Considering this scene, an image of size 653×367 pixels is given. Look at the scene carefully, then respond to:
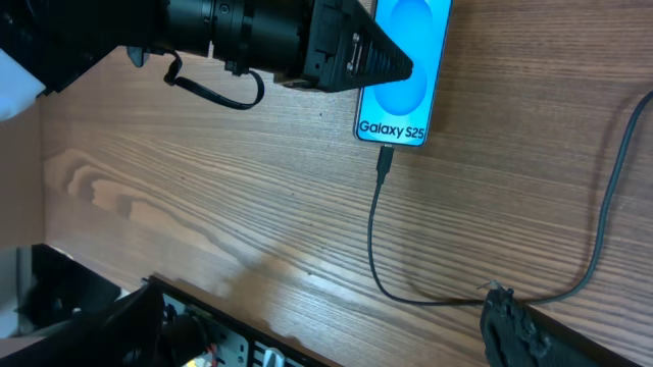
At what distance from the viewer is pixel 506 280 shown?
299mm

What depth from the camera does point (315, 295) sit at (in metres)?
0.40

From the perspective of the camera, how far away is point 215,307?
49.5cm

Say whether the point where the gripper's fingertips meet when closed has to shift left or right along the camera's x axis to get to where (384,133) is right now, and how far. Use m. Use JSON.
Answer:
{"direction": "right", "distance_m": 0.055}

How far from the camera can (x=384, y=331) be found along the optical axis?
14.28 inches

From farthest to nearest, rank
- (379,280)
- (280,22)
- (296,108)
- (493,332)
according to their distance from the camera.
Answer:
(296,108)
(379,280)
(280,22)
(493,332)

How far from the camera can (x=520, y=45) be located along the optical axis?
278 mm

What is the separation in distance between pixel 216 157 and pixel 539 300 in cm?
40.5

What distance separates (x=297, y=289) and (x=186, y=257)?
0.21 metres

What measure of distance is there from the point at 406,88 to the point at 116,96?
520mm

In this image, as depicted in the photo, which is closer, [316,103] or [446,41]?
[446,41]

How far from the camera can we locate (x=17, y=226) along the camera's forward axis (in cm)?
72.5

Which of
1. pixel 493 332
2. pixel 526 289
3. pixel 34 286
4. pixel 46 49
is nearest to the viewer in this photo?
pixel 493 332

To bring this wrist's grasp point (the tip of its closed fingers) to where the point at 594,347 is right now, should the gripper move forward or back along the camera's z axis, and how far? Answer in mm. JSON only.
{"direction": "back", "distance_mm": 32}

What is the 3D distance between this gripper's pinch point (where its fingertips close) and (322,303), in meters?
0.32

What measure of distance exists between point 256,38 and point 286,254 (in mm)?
276

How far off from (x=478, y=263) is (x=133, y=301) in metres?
0.30

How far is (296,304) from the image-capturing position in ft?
1.37

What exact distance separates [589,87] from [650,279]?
155 mm

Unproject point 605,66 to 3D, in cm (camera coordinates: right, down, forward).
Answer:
(21.8, -8.9, 25.3)

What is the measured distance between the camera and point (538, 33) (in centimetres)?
27.1

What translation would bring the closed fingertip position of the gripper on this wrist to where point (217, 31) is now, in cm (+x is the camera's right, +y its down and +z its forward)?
(-6.7, -13.1, 11.4)

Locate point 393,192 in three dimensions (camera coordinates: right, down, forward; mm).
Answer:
(73, 10, 344)

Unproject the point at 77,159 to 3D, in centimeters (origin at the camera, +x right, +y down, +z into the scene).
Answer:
(-49.4, -4.6, 65.8)

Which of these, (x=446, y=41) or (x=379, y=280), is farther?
(x=379, y=280)

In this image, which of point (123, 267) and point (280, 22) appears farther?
point (123, 267)

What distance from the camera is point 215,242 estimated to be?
480 mm
